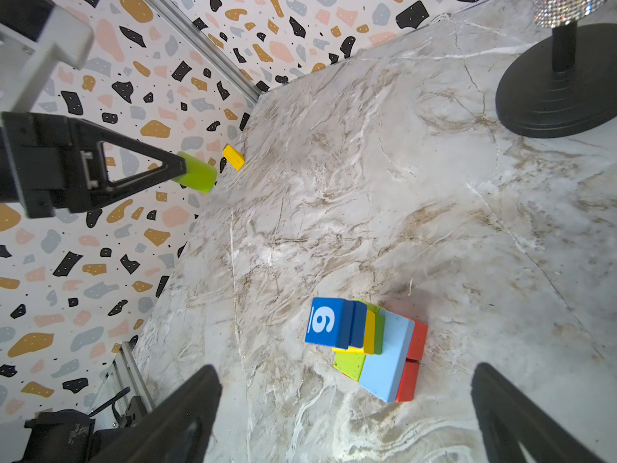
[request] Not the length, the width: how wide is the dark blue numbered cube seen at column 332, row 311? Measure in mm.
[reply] Around 31 millimeters, I'd say.
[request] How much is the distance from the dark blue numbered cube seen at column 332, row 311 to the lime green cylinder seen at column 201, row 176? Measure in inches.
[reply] Somewhere around 8 inches.
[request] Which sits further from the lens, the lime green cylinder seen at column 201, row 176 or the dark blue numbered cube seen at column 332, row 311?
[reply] It would be the lime green cylinder.
